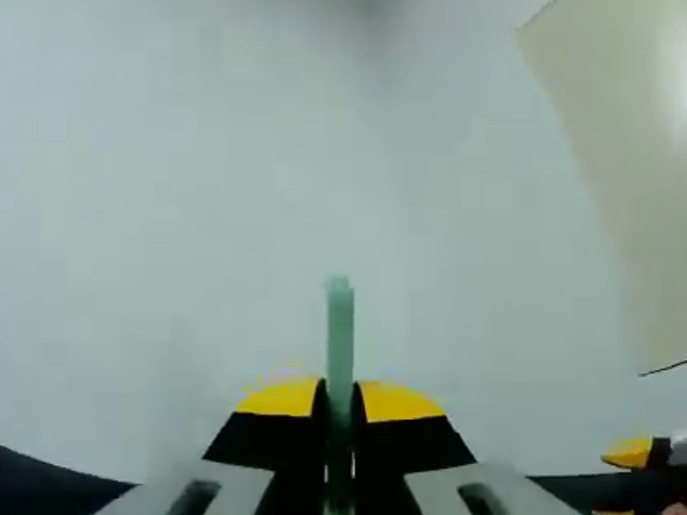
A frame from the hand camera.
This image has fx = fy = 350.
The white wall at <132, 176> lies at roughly 24.0 inches from the camera.
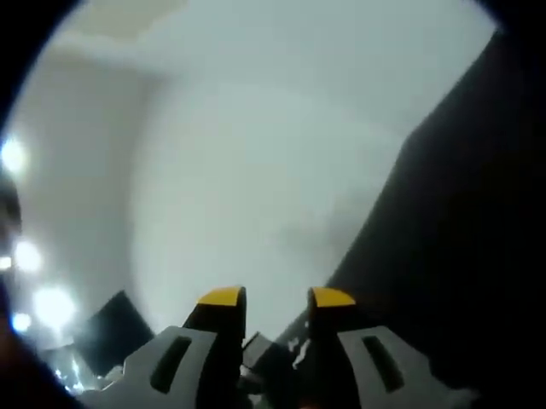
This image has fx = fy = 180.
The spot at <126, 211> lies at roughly 47.1 inches from the camera.
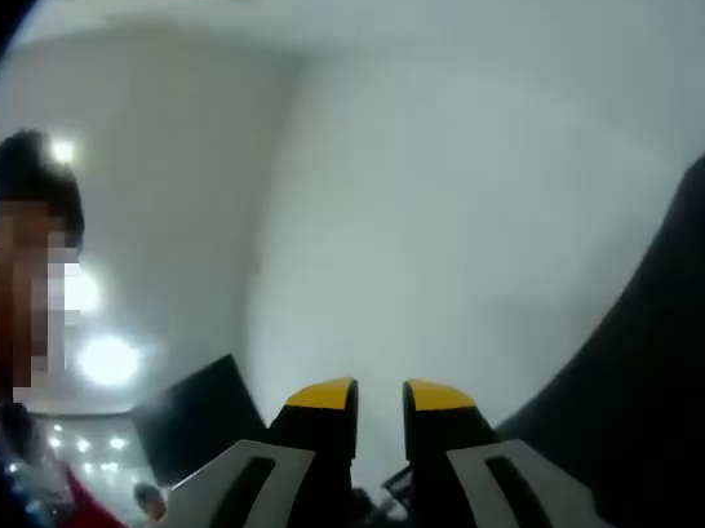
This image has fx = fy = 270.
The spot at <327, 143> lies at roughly 41.5 inches from the camera.
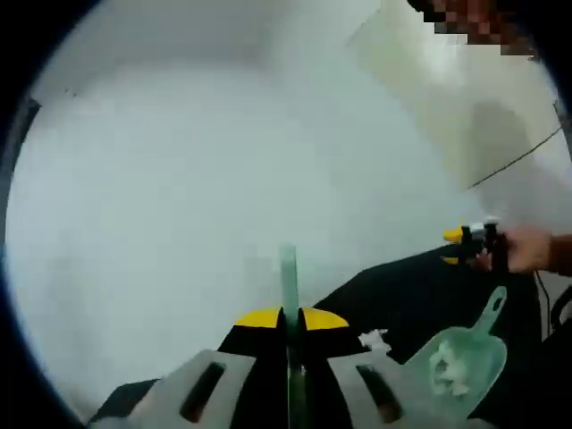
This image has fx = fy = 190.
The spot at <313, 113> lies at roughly 34.6 inches from the camera.
